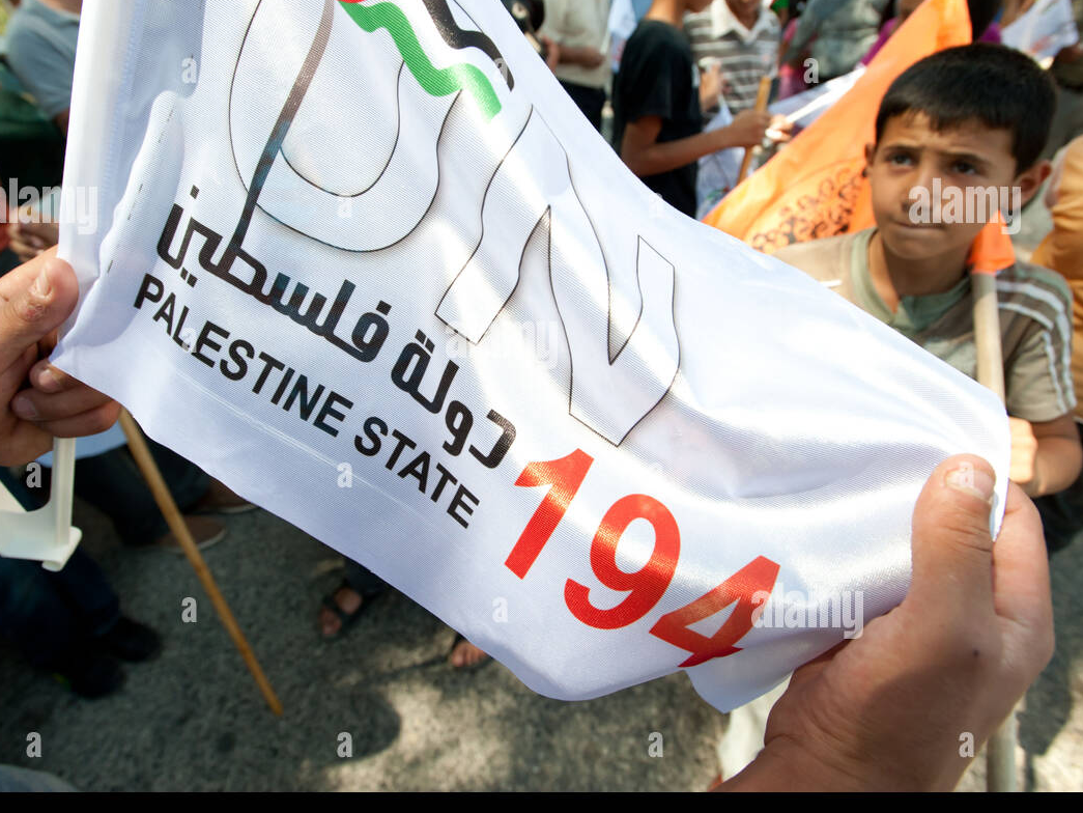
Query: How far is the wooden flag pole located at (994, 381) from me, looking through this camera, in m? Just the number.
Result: 0.965
